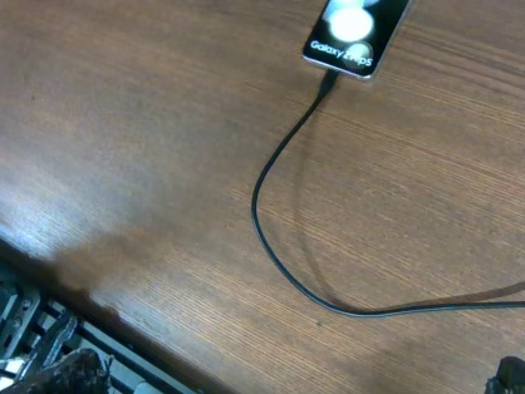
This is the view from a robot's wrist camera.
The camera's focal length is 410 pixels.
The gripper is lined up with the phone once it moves 1.9 inches to the right and 3.3 inches up.
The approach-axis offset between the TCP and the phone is 13.3 inches.
